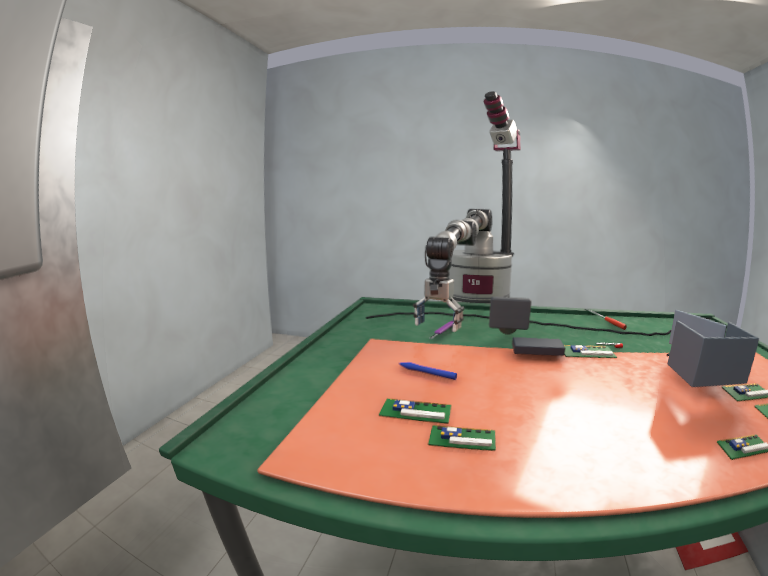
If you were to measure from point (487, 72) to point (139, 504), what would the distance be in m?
3.66

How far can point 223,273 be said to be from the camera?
8.083 ft

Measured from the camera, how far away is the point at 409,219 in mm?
2952

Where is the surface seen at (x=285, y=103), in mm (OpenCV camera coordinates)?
(-935, -1751, 3001)

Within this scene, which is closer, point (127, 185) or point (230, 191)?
point (127, 185)

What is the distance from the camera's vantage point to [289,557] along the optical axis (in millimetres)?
1027

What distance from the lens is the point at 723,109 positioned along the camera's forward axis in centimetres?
194.6

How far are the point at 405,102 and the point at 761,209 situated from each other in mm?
3274

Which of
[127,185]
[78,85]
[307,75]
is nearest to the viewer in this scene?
[78,85]

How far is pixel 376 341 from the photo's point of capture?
110.0cm

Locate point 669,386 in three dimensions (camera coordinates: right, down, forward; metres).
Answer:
(0.728, 0.251, 0.685)

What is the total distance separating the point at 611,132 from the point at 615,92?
1.244 feet

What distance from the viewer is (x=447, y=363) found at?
3.051 feet

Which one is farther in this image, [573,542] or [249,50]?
[249,50]

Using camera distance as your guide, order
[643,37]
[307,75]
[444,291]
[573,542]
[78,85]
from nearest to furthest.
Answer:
[573,542] → [78,85] → [444,291] → [643,37] → [307,75]

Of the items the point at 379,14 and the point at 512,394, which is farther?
the point at 379,14

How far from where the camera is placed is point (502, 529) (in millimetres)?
392

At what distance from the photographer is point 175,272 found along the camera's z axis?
198.3 centimetres

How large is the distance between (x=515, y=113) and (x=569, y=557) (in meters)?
2.95

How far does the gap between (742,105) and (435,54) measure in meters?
3.10

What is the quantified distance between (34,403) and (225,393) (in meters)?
1.88

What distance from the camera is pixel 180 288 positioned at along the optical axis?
2034 millimetres

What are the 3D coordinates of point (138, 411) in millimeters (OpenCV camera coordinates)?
(-1430, 719, 1658)
